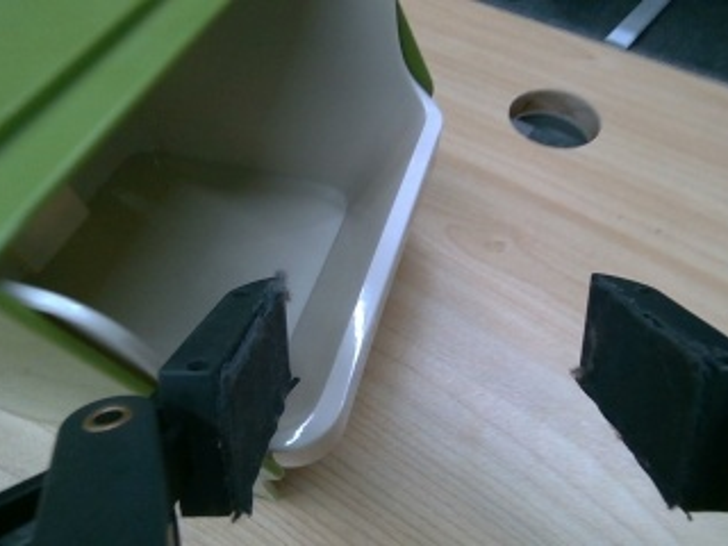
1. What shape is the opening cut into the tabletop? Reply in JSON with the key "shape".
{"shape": "round"}
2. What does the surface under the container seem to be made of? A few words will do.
Light-coloured wood or wood laminate
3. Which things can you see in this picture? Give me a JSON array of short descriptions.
["green and white open container", "light wooden tabletop", "hole in the tabletop", "two black gripper fingers", "pale strip on a dark surface in the background"]
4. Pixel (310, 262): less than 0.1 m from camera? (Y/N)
N
